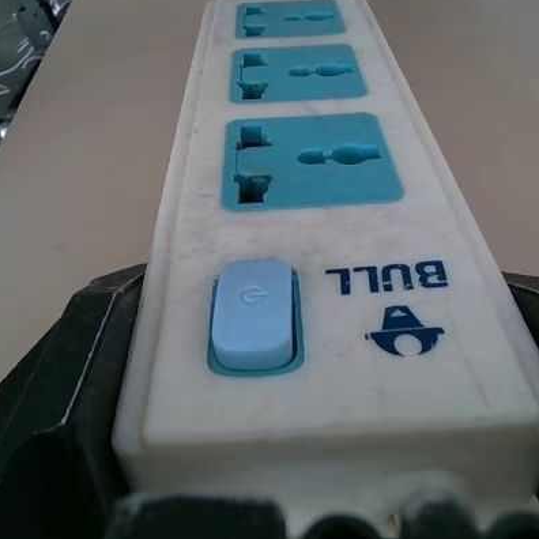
Input: Panning a tight window horizontally from the power strip toward the switch: is that a pan to the right or left?
Output: Left.
Input: To close the gap between the switch and the power strip by moving only the power strip, which way should the arm slide it in the image, left or right?
Output: Left.
